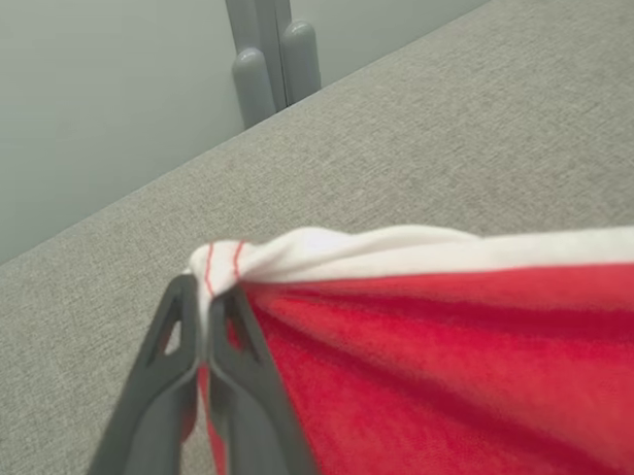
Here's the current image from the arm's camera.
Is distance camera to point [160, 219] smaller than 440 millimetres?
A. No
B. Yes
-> B
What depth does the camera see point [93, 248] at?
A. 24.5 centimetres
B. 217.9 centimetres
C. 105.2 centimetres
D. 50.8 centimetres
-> A
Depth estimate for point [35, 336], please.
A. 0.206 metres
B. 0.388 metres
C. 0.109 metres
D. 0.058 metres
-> A
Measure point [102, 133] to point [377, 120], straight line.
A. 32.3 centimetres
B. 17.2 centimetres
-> A
